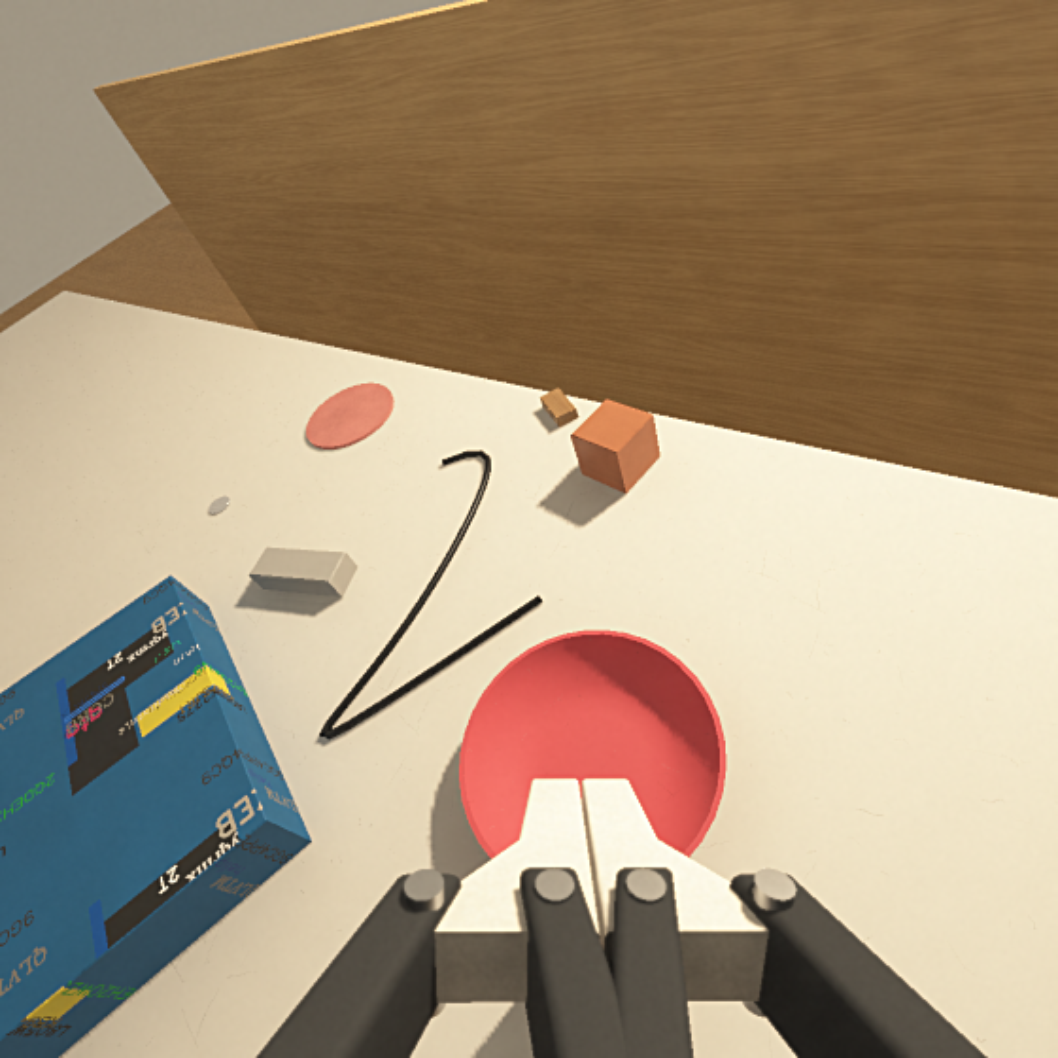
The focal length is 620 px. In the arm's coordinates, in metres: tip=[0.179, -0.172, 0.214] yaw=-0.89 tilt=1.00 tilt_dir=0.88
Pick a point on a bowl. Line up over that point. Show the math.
Bowl: pixel (594, 733)
Spot straight below the gripper: (697, 968)
Gap right in the image ~ -0.038 m
Gap up in the image ~ 0.112 m
Image right, in the arm's axes = (cos(yaw), sin(yaw)) = (cos(-0.89), sin(-0.89)) = (0.629, -0.777)
Image up, in the arm's axes = (-sin(yaw), cos(yaw)) = (0.777, 0.629)
Move = gap right * image right + gap up * image up = -0.038 * (0.629, -0.777) + 0.112 * (0.777, 0.629) = (0.063, 0.100) m
Goal = tip + move = (0.179, -0.172) + (0.063, 0.100) = (0.242, -0.072) m
Distance to move = sqrt(0.063**2 + 0.100**2) = 0.118 m
Lined up to begin with (within 0.02 m)? 0.118 >= 0.02, so no
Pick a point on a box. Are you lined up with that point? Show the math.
Box: pixel (127, 815)
Spot straight below the gripper: (697, 968)
Gap right in the image ~ -0.307 m
Gap up in the image ~ 0.077 m
Image right, in the arm's axes = (cos(yaw), sin(yaw)) = (cos(-0.89), sin(-0.89)) = (0.629, -0.777)
Image up, in the arm's axes = (-sin(yaw), cos(yaw)) = (0.777, 0.629)
Move = gap right * image right + gap up * image up = -0.307 * (0.629, -0.777) + 0.077 * (0.777, 0.629) = (-0.133, 0.287) m
Goal = tip + move = (0.179, -0.172) + (-0.133, 0.287) = (0.046, 0.115) m
Distance to move = sqrt((-0.133)**2 + 0.287**2) = 0.316 m
Lined up (within 0.02 m)? 0.316 >= 0.02, so no
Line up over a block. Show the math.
Block: pixel (616, 444)
Spot straight below the gripper: (697, 968)
Gap right in the image ~ -0.001 m
Gap up in the image ~ 0.303 m
Image right, in the arm's axes = (cos(yaw), sin(yaw)) = (cos(-0.89), sin(-0.89)) = (0.629, -0.777)
Image up, in the arm's axes = (-sin(yaw), cos(yaw)) = (0.777, 0.629)
Move = gap right * image right + gap up * image up = -0.001 * (0.629, -0.777) + 0.303 * (0.777, 0.629) = (0.235, 0.191) m
Goal = tip + move = (0.179, -0.172) + (0.235, 0.191) = (0.414, 0.019) m
Distance to move = sqrt(0.235**2 + 0.191**2) = 0.303 m
Lined up to begin with (within 0.02 m)? 0.303 >= 0.02, so no
